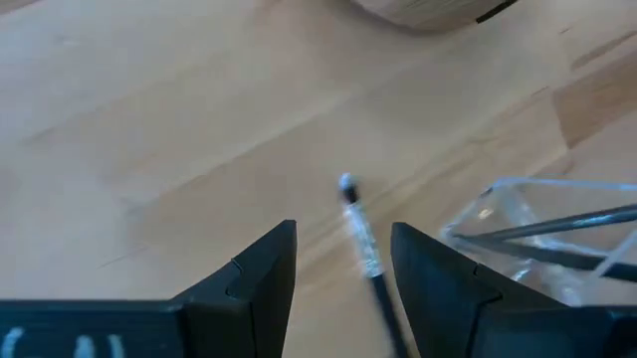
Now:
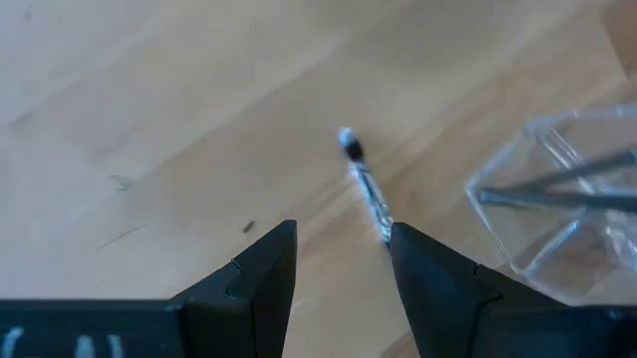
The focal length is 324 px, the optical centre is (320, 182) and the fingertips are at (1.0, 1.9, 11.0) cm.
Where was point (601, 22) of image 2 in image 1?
[552, 105]
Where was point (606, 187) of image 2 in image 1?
[552, 242]
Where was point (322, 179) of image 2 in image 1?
[319, 216]
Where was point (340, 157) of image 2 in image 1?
[336, 198]
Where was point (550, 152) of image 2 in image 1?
[511, 209]
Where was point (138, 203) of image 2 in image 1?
[142, 226]
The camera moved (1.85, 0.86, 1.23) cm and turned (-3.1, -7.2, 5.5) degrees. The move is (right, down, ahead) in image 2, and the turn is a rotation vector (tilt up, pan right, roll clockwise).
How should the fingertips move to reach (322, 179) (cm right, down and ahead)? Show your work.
Same point in image 1: (319, 216)
Lens distortion: small
Without the rotation = (319, 216) rotated by (3.1, 7.2, -5.5) degrees = (362, 197)
Disparity in x = 362 - 322 = 40 px
Pixels from centre = 362 - 320 = 42 px
Depth = (focal length * move right - pixels from centre * move ahead) / disparity = (324 * 1.85 - 42 * 1.23) / 40 = (599.4 - 51.66) / 40 = 547.74 / 40 = 13.7 cm
Right of the camera = (x - centre x) * depth / focal length = (322 - 320) * 13.7 / 324 = 0.1 cm
Down from the camera = (y - centre y) * depth / focal length = (179 - 182) * 13.7 / 324 = -0.1 cm
From the fingertips = (right, down, depth) - fingertips = (0.1, -0.1, 13.7) - (1.0, 1.9, 11.0) = (-0.9, -2.0, 2.7) cm
Between the fingers? no
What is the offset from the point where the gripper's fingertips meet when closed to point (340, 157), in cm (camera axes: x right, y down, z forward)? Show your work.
Same point in image 1: (336, 198)
Lens distortion: small
Without the rotation = (336, 198) rotated by (3.1, 7.2, -5.5) degrees = (378, 177)
Disparity in x = 378 - 340 = 38 px
Pixels from centre = 378 - 320 = 58 px
Depth = (focal length * move right - pixels from centre * move ahead) / disparity = (324 * 1.85 - 58 * 1.23) / 38 = (599.4 - 71.34) / 38 = 528.06 / 38 = 13.9 cm
Right of the camera = (x - centre x) * depth / focal length = (340 - 320) * 13.9 / 324 = 0.9 cm
Down from the camera = (y - centre y) * depth / focal length = (157 - 182) * 13.9 / 324 = -1.1 cm
From the fingertips = (right, down, depth) - fingertips = (0.9, -1.1, 13.9) - (1.0, 1.9, 11.0) = (-0.1, -3.0, 2.9) cm
Between the fingers? no
